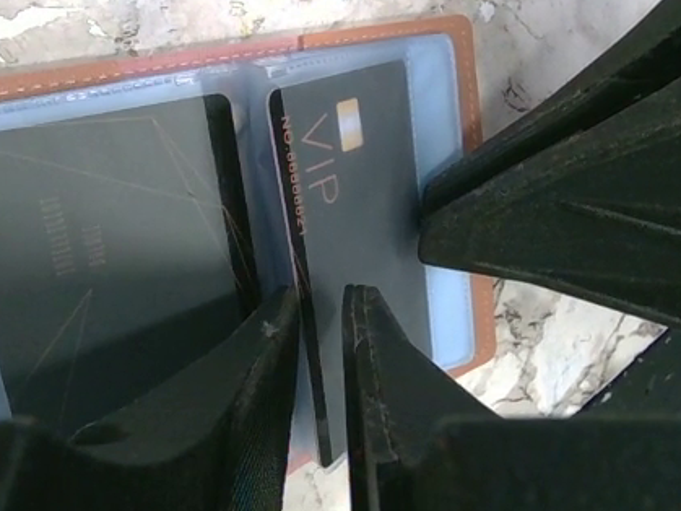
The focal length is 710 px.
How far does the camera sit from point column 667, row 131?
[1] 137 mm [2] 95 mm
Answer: [1]
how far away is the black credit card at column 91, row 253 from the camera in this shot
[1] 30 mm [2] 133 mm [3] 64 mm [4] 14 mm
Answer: [2]
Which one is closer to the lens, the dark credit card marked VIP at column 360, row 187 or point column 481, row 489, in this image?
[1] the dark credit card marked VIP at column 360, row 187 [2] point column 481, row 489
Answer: [2]
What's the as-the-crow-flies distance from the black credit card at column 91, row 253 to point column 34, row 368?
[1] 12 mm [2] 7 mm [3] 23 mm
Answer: [3]
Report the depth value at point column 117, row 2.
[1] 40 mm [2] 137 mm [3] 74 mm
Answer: [2]
